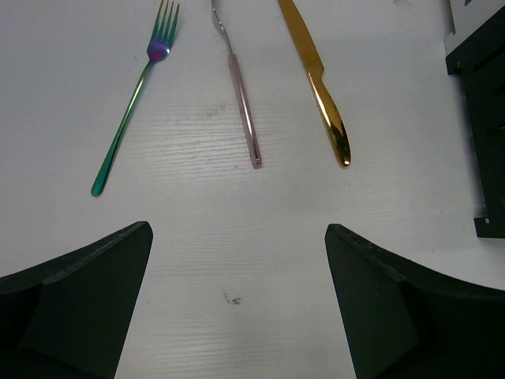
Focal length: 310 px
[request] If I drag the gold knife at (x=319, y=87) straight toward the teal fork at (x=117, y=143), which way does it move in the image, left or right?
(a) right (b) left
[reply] b
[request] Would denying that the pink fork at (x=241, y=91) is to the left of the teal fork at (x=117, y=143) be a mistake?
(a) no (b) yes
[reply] a
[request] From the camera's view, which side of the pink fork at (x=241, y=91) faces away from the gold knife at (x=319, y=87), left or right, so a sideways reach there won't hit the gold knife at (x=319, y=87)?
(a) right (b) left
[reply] b
